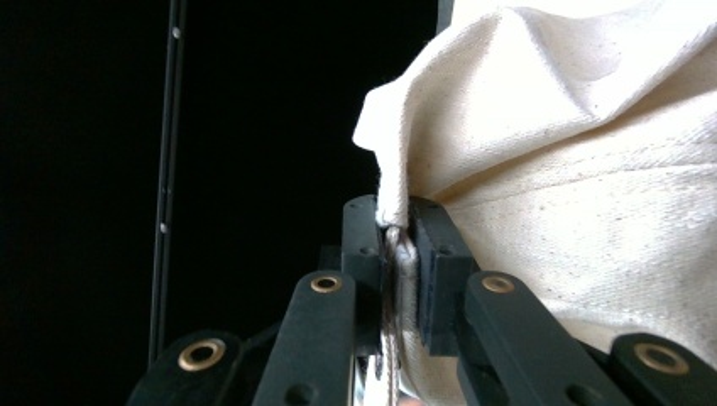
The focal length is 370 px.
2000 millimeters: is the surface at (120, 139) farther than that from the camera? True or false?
False
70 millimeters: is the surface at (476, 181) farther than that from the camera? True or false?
True
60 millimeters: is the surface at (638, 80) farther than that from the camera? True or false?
True
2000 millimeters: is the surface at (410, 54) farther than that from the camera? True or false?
False
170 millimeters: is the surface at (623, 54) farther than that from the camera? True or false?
False
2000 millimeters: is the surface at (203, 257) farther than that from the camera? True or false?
False
